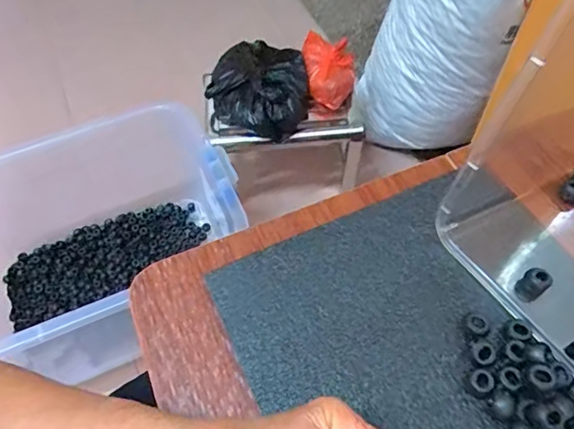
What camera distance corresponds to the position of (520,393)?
0.292m

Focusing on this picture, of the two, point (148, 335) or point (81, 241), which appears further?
point (81, 241)

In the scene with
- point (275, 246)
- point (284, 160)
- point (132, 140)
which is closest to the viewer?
point (275, 246)

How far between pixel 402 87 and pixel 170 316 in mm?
721

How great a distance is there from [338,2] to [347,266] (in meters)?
1.302

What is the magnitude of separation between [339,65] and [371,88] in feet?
0.495

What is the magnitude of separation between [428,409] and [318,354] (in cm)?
7.5

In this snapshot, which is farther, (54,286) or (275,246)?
(54,286)

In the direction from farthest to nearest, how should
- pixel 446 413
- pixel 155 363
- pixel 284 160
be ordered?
pixel 284 160, pixel 155 363, pixel 446 413

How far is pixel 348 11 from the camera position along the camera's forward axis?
144.0cm

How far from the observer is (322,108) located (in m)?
0.896

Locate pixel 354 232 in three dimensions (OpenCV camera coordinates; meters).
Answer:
(0.052, 0.014, 0.373)

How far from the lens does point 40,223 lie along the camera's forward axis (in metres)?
1.268

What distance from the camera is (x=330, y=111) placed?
0.904 m

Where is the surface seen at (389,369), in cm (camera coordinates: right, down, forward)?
(6.7, 10.1, 31.5)

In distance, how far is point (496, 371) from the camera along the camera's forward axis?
302mm

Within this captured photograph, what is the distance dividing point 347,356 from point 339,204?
128mm

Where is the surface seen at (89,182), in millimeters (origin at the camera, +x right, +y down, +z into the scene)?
(-518, -83, 1270)

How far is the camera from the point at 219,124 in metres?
0.919

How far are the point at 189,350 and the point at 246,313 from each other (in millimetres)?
48

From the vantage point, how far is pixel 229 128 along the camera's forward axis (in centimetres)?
91.1

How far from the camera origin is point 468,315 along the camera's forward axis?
326mm
